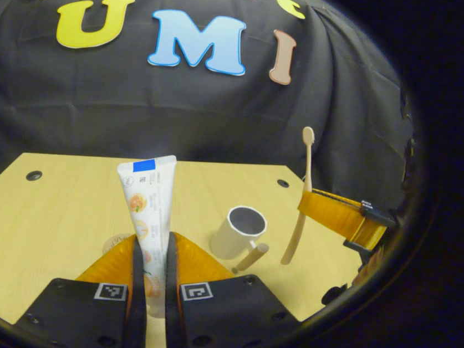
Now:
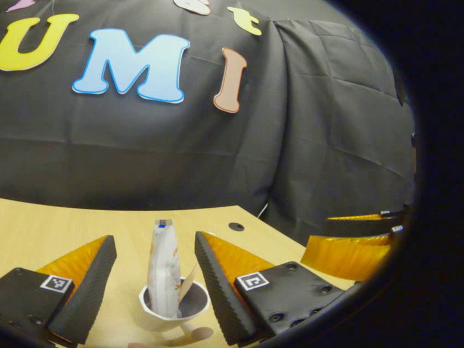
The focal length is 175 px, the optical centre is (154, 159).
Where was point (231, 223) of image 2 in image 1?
[279, 180]
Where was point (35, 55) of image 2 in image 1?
[103, 33]
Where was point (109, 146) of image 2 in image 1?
[185, 109]
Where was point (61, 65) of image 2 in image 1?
[130, 42]
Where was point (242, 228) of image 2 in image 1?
[287, 185]
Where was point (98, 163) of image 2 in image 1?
[176, 124]
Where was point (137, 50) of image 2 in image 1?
[200, 29]
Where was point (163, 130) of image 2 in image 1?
[229, 97]
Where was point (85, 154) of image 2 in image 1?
[165, 116]
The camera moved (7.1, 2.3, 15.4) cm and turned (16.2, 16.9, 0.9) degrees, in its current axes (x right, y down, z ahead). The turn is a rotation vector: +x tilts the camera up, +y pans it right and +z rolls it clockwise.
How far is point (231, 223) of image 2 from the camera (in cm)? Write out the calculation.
Match in image 1: (279, 180)
Lens distortion: too large to triangulate
Depth by eye ≈ 50.4 cm
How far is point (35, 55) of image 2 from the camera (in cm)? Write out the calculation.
Match in image 1: (103, 33)
Lens distortion: too large to triangulate
Depth by eye ≈ 45.0 cm
